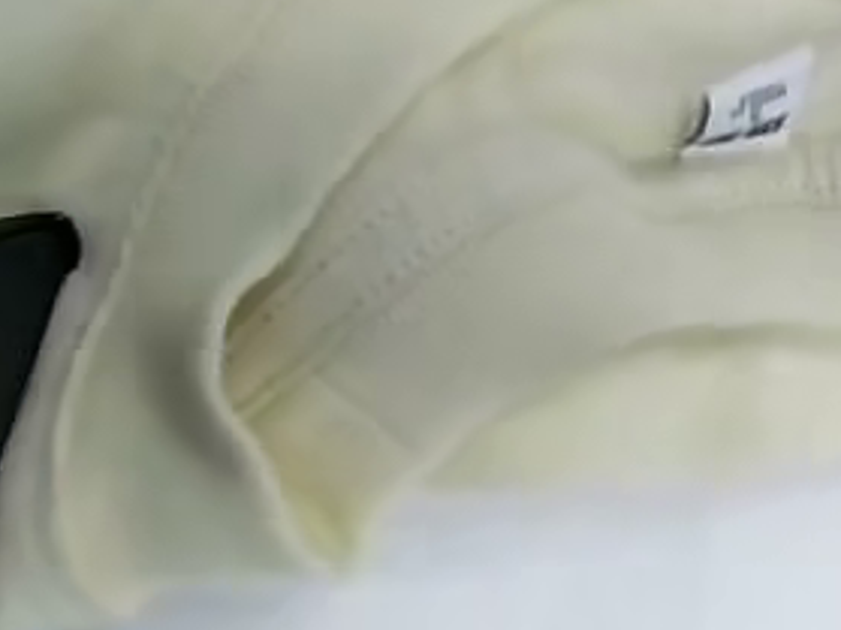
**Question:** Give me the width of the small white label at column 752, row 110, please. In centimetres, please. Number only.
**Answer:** 1.0

